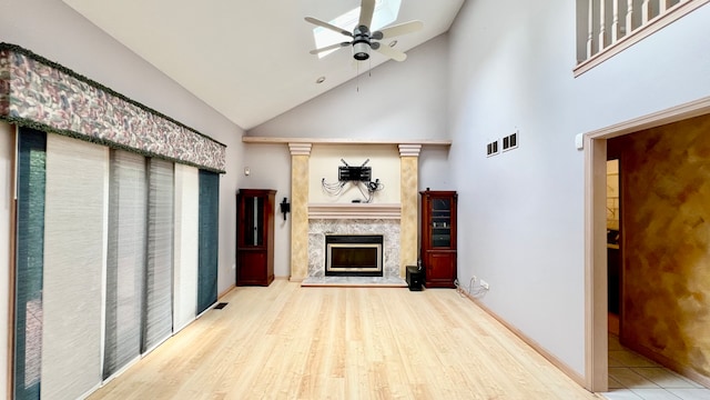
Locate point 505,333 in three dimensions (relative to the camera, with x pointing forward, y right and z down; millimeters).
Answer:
(3393, 1643, 1461)

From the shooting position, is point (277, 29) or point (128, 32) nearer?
point (128, 32)

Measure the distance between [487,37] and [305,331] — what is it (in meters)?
4.38

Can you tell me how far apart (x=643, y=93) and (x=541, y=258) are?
1.56 metres

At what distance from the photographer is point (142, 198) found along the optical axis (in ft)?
9.15

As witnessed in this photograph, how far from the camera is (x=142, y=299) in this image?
2799 millimetres

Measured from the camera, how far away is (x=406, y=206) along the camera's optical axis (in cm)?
577

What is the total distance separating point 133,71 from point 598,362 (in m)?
4.39

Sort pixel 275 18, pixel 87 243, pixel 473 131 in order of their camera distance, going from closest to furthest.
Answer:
pixel 87 243 → pixel 275 18 → pixel 473 131

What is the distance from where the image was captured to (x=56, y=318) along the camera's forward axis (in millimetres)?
1920

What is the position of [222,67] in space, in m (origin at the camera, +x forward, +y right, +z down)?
(3.43, -1.46, -1.46)

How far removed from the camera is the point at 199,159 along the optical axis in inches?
145

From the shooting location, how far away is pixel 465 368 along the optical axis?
8.75 ft

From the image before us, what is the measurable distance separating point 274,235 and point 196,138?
2562 millimetres

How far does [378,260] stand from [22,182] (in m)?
4.84

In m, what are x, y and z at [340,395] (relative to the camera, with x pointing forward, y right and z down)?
(2.28, -0.11, 1.43)

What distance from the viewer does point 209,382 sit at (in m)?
2.43

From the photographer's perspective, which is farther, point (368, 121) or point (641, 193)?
point (368, 121)

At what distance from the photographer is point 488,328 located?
356 centimetres

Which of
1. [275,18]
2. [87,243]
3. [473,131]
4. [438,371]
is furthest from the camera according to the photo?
[473,131]

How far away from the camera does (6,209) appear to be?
1688 millimetres

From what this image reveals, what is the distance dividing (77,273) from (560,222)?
3.69 meters

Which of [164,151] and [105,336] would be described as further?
[164,151]
